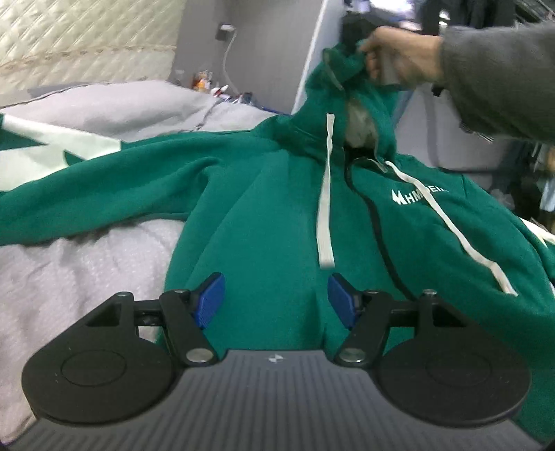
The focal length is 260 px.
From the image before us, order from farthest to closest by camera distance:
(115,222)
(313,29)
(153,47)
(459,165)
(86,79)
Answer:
(459,165) → (313,29) → (153,47) → (86,79) → (115,222)

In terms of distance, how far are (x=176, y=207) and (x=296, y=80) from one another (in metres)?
1.19

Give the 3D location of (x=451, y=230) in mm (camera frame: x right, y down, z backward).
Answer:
(235, 11, -306)

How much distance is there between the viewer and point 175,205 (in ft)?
0.83

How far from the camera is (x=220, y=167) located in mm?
300

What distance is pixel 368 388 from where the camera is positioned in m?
0.05

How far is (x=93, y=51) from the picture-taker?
1.621ft

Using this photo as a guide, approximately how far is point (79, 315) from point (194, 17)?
3.983ft

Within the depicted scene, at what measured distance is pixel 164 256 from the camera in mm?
212

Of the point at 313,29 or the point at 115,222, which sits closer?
the point at 115,222

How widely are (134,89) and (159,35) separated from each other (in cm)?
55.5

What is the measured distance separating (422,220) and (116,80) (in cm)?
92.2

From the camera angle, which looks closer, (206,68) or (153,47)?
(153,47)

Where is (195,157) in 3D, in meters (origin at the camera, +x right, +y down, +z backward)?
(-0.104, -0.079, -0.303)

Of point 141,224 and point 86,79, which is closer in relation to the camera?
point 141,224

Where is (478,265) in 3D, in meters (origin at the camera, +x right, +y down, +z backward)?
(0.237, 0.052, -0.246)

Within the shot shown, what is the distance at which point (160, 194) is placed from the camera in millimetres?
242

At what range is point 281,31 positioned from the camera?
3.539 feet

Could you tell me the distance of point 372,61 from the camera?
32.7 centimetres

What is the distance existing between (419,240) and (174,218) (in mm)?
284

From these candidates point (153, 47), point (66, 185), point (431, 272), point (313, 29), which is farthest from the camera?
point (313, 29)

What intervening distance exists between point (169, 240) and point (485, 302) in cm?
32.6

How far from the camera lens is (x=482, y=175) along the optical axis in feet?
5.98
